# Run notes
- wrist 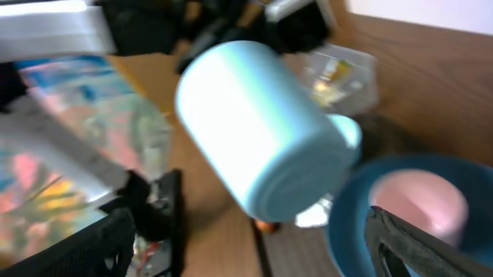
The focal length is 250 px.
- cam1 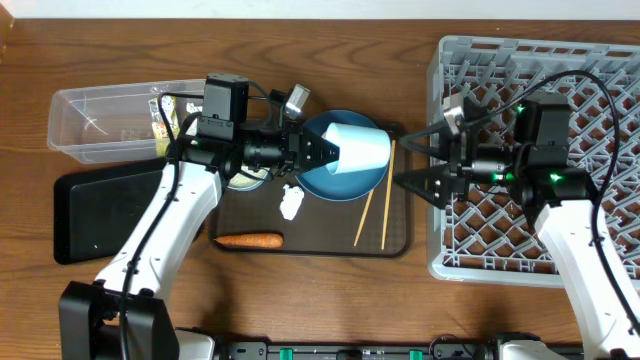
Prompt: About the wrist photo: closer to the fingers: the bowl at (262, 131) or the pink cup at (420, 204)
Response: the bowl

